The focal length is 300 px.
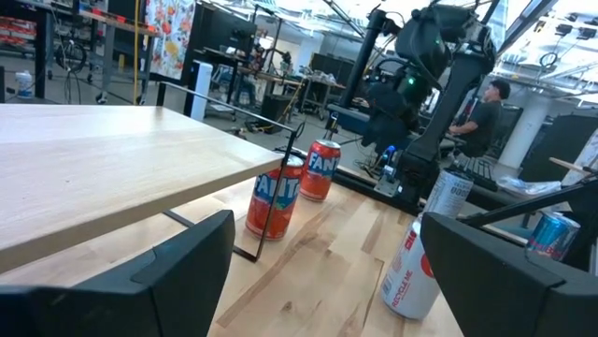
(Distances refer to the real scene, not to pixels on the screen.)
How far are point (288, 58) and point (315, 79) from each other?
43.5cm

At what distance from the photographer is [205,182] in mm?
231

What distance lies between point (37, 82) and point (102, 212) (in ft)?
10.645

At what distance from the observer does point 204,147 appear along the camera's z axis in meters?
0.306

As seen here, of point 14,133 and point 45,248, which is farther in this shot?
point 14,133

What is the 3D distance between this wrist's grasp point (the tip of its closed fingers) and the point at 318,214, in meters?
0.486

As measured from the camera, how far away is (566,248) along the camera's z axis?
1.747ft

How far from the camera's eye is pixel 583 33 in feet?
11.257

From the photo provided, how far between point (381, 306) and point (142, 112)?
0.381 meters

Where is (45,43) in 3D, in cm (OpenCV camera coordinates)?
(-212.5, -105.9, 248.1)

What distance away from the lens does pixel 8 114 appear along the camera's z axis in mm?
242

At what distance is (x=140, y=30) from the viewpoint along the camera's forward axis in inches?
103.32

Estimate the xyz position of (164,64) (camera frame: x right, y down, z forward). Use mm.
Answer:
(-1494, -1171, 3285)

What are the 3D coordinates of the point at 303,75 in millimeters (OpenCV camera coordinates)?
(21, -1274, 4016)

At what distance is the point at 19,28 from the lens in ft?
9.180

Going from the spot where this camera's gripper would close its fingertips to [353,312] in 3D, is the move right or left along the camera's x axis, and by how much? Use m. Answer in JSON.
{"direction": "right", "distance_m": 0.052}

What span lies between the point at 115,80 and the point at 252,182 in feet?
10.261

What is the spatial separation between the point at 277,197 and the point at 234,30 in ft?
11.832

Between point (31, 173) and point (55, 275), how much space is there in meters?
0.177

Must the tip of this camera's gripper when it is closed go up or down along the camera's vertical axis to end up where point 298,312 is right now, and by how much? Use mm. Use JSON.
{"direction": "down", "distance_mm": 138}

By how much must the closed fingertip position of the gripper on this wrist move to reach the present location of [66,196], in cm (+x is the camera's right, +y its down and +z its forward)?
(-13.9, -0.6, 5.5)

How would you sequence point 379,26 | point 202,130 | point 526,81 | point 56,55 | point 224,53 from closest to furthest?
1. point 202,130
2. point 379,26
3. point 56,55
4. point 224,53
5. point 526,81

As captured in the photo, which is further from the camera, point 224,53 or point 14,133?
point 224,53

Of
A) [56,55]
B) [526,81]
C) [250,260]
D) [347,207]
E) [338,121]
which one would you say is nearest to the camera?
[250,260]

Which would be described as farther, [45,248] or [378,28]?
[378,28]

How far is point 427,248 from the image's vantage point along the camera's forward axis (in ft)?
0.338

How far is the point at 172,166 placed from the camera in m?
0.239
